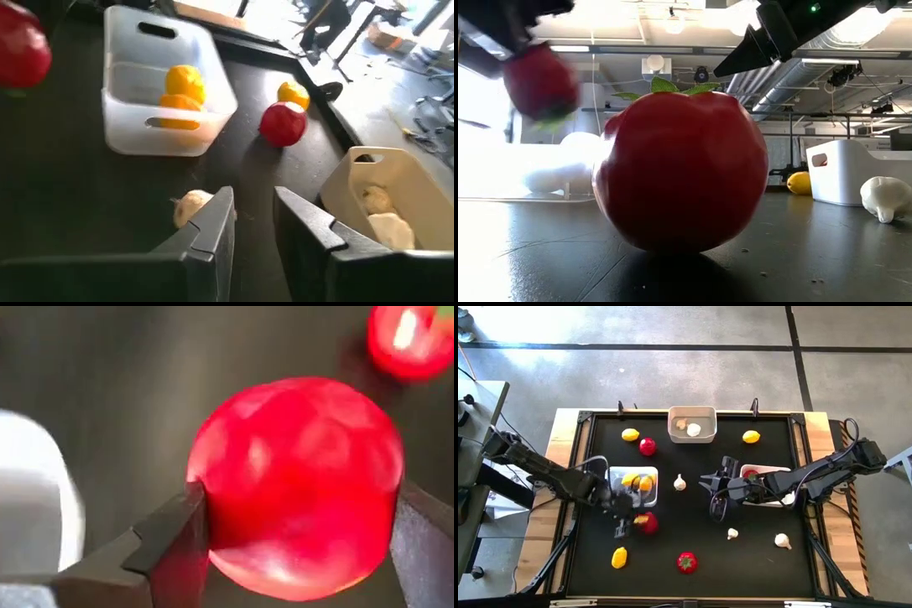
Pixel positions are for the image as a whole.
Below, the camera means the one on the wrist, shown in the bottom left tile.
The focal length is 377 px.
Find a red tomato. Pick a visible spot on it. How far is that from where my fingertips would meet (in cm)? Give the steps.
Where the fingertips would meet: pixel (298, 501), depth ≈ 11.0 cm
Red tomato: pixel (296, 485), depth ≈ 8.7 cm
Ahead = object depth - fingertip depth = 8.7 - 11.0 = -2.3 cm
Right of the fingertips ≈ -0.2 cm
Down from the fingertips ≈ -0.8 cm
Straight-line distance = √(ahead² + right² + down²) = √((-2.3)² + (-0.2)² + (-0.8)²) = 2.4 cm
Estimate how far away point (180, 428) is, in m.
0.229
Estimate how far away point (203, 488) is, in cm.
9.8
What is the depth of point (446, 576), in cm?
7.2
